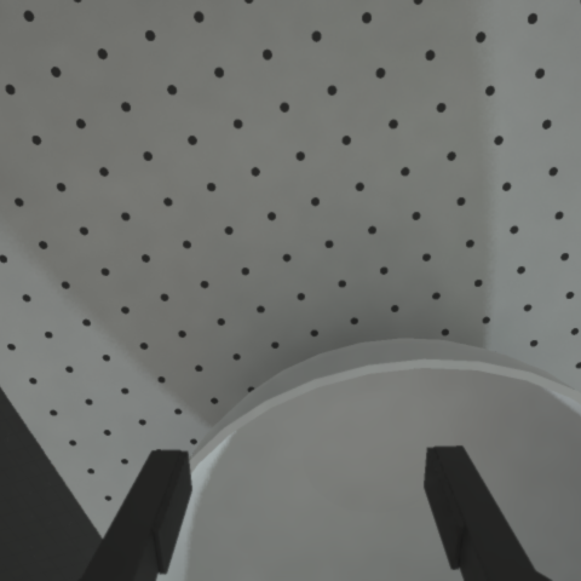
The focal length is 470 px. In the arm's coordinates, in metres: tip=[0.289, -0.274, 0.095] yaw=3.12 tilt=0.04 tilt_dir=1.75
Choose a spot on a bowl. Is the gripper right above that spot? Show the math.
Bowl: pixel (366, 472)
Where the gripper would land: (305, 373)
Error right in the image ≈ 0.031 m
Error up in the image ≈ -0.090 m
Image right, in the arm's axes = (cos(yaw), sin(yaw)) = (cos(3.12), sin(3.12)) = (-1.000, 0.022)
Image up, in the arm's axes = (-sin(yaw), cos(yaw)) = (-0.022, -1.000)
Move = error right · image right + error up · image up = 0.031 · (-1.000, 0.022) + (-0.090) · (-0.022, -1.000) = (-0.029, 0.091) m
Target = tip + move = (0.289, -0.274) + (-0.029, 0.091) = (0.260, -0.183) m
Length of the move = √((-0.029)² + 0.091²) = 0.096 m
Lined up (within 0.02 m)? 0.096 ≥ 0.02, so no
